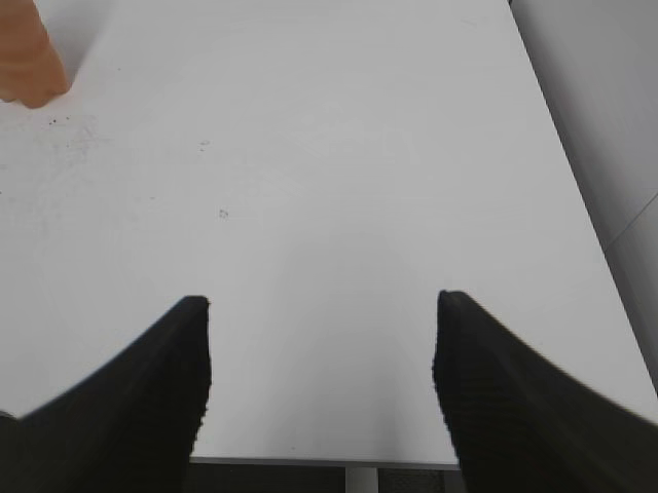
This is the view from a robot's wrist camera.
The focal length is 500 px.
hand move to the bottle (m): left by 0.251 / up by 0.010 / forward by 0.370
